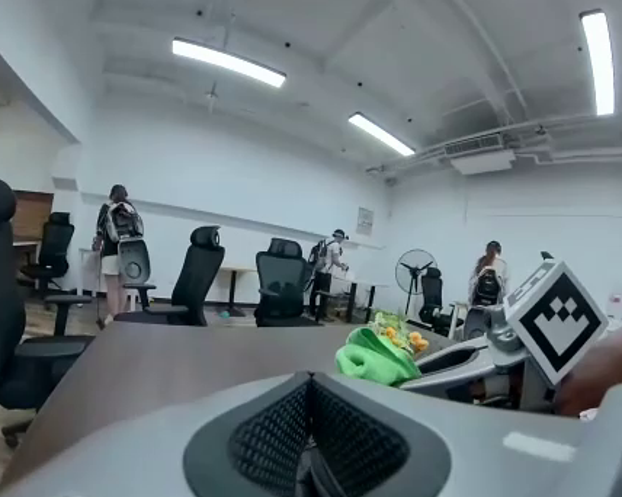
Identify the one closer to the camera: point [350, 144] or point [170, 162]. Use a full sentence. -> Out of point [350, 144] and point [170, 162], closest to the camera is point [170, 162].
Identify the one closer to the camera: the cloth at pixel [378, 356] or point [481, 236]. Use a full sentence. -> Out of the cloth at pixel [378, 356] and point [481, 236], closest to the camera is the cloth at pixel [378, 356].
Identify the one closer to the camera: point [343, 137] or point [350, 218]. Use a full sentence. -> Out of point [343, 137] and point [350, 218], closest to the camera is point [343, 137].
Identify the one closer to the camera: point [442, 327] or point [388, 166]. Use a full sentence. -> Out of point [442, 327] and point [388, 166], closest to the camera is point [442, 327].
